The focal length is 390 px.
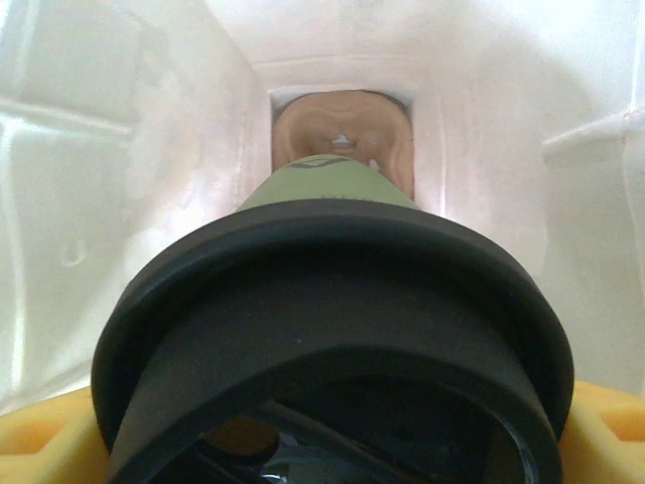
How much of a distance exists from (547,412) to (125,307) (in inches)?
3.25

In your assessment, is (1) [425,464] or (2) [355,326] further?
(1) [425,464]

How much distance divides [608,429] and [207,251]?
0.07 meters

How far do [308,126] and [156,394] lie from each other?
0.28m

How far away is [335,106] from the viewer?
31.0 centimetres

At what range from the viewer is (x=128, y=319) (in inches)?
2.47

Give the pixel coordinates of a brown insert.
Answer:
(343, 125)

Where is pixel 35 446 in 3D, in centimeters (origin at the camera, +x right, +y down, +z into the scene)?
(-4.9, 3.5, 6.6)

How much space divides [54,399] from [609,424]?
0.10 metres

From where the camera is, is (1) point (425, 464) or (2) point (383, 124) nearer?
(1) point (425, 464)

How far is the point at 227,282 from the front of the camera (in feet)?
0.20

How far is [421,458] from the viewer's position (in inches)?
2.90

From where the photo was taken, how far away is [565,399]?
0.235ft

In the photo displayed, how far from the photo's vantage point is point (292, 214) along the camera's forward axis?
0.193ft

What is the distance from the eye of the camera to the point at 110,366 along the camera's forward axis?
6.7cm

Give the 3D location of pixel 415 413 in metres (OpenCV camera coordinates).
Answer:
(0.016, 0.031, 0.070)

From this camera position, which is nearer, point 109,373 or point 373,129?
point 109,373

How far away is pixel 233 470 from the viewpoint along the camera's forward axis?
0.07 metres
